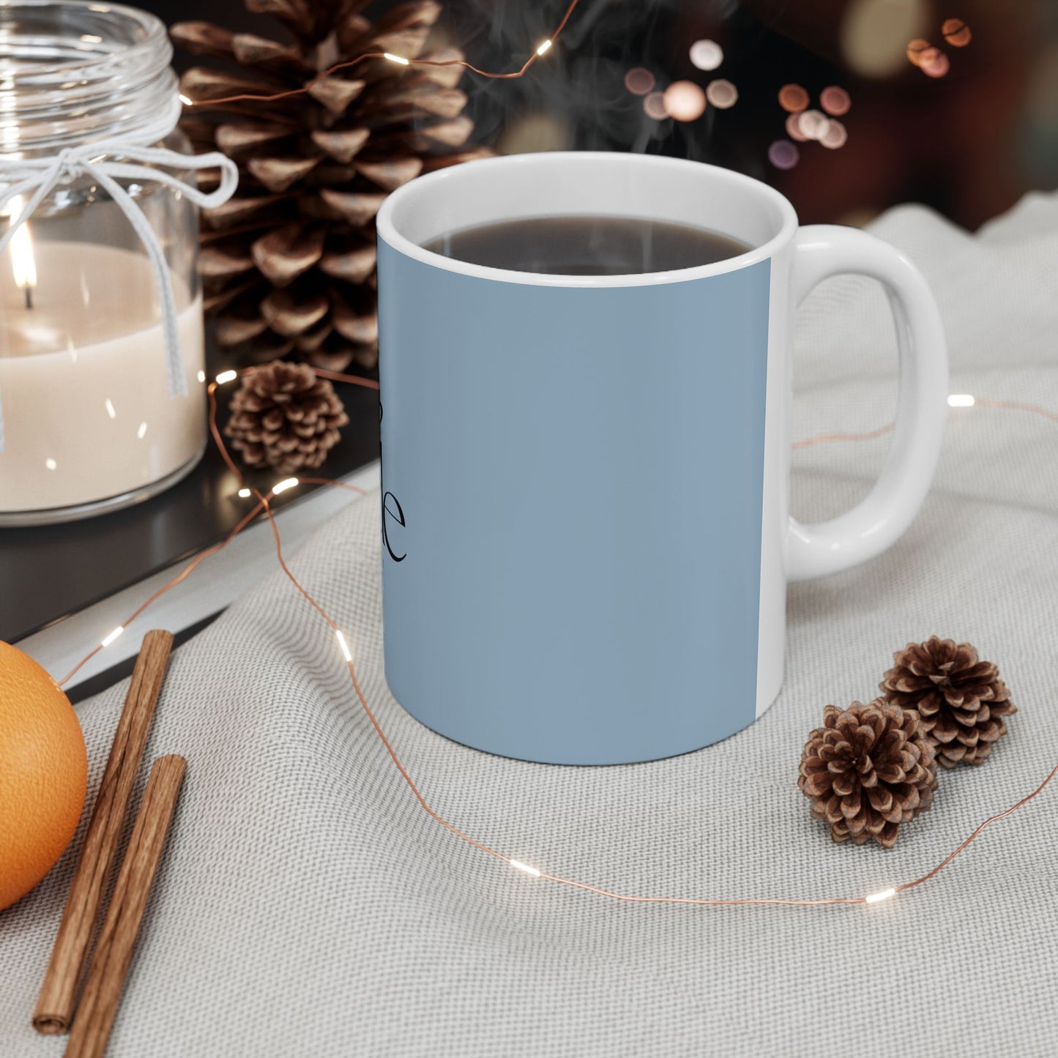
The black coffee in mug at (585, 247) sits 16.6 inches from the camera.
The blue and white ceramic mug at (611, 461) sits 14.9 inches from the camera.
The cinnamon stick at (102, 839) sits 15.1 inches from the camera.
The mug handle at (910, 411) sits 16.7 inches from the camera.
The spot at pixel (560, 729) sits 16.0 inches from the camera.
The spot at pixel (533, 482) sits 15.0 inches from the camera.
